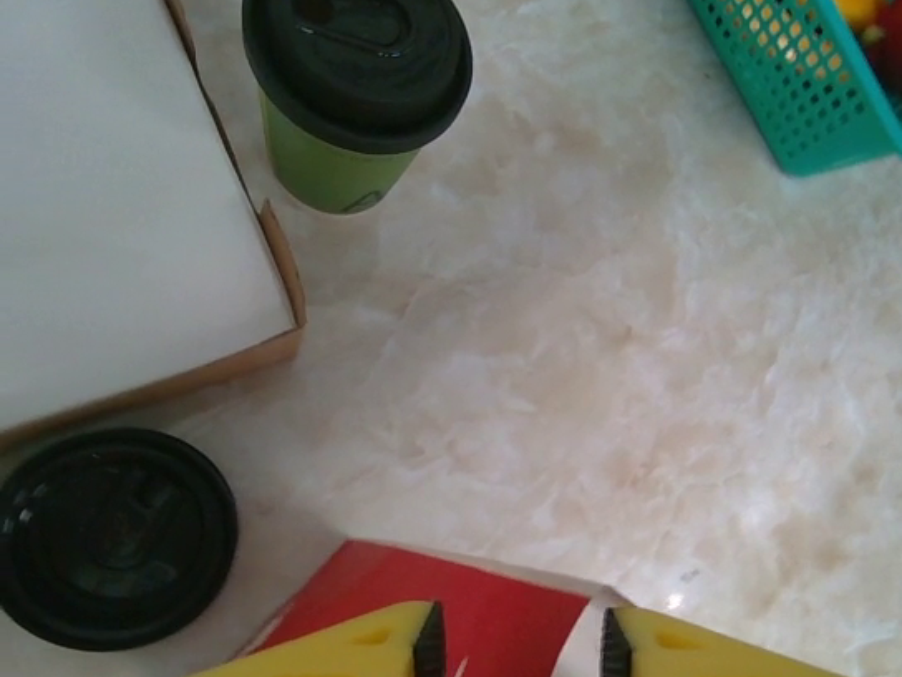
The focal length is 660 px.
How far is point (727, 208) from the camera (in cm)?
45.9
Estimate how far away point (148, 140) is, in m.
0.281
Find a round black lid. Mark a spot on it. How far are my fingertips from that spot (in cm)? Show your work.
Where the fingertips would meet: pixel (525, 637), depth ≈ 9.4 cm
Round black lid: pixel (120, 516), depth ≈ 27.3 cm
Forward = object depth - fingertip depth = 27.3 - 9.4 = 17.9 cm
Right of the fingertips ≈ -16.9 cm
Down from the fingertips ≈ 1.6 cm
Distance = √(forward² + right² + down²) = √(17.9² + (-16.9)² + 1.6²) = 24.7 cm
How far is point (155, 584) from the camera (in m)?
0.279
